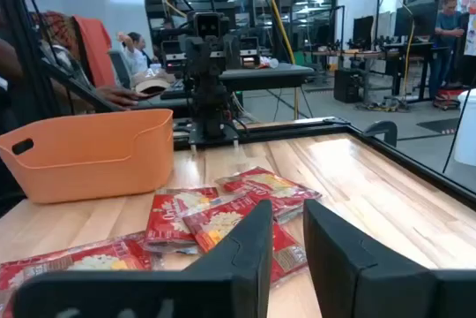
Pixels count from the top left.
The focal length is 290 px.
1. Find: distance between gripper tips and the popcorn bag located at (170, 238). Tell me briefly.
The popcorn bag located at (170, 238) lies roughly 295 millimetres from the fingertips.
